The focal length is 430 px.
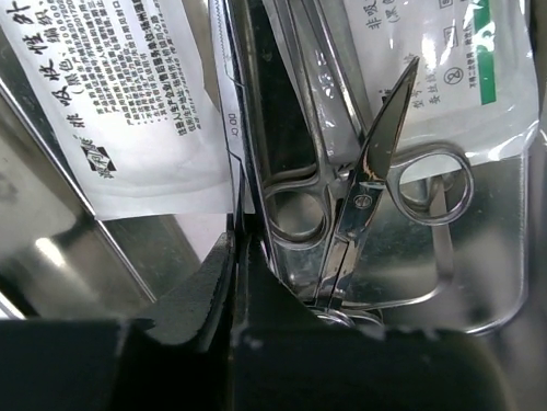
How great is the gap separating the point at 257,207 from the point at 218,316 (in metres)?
0.055

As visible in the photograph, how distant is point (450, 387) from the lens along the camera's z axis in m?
0.031

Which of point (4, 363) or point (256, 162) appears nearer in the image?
point (4, 363)

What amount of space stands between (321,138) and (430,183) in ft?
0.125

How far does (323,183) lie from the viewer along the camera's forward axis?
12.7cm

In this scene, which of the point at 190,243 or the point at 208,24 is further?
the point at 190,243

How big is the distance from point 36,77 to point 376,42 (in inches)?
3.51

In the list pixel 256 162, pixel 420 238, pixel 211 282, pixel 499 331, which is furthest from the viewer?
pixel 499 331

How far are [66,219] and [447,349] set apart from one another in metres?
0.144

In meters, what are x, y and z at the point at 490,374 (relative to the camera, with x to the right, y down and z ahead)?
(0.016, 0.012, 0.032)

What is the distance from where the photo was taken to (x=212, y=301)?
87mm

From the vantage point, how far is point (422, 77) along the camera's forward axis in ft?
0.341

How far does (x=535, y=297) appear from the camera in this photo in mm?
160

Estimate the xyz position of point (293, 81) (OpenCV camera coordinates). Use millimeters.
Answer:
(5, -31, 107)

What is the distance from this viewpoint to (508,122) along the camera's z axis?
11.1cm

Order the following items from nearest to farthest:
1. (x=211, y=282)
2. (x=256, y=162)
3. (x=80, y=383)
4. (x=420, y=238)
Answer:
(x=80, y=383), (x=211, y=282), (x=256, y=162), (x=420, y=238)

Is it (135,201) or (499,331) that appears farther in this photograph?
(499,331)

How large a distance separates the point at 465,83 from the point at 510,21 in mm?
16

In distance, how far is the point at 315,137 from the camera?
0.379 ft

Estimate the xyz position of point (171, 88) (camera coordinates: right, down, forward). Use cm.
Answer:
(-2.7, -3.1, 11.1)

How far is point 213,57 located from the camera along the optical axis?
0.104m

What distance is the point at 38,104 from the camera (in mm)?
120

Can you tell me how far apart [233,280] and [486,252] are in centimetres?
9.5
